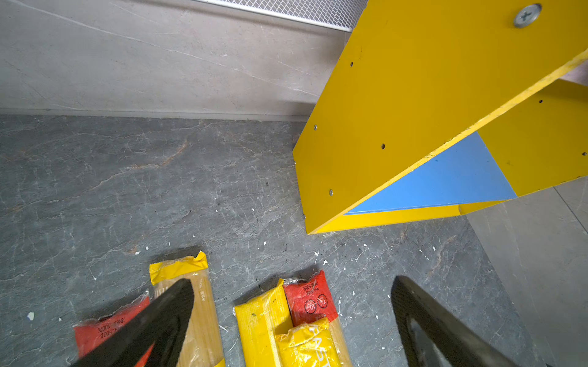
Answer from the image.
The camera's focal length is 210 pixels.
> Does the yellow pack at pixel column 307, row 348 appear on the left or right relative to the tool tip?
right
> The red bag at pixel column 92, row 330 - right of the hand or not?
No.
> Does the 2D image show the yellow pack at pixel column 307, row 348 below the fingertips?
Yes.
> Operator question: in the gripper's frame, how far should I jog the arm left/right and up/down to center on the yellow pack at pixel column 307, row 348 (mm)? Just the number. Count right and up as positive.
[23, -276]
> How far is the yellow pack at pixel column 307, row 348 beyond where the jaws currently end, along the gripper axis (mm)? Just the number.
107
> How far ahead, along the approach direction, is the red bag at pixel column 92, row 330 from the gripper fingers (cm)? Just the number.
9.9
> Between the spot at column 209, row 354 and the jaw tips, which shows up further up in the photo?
The jaw tips.
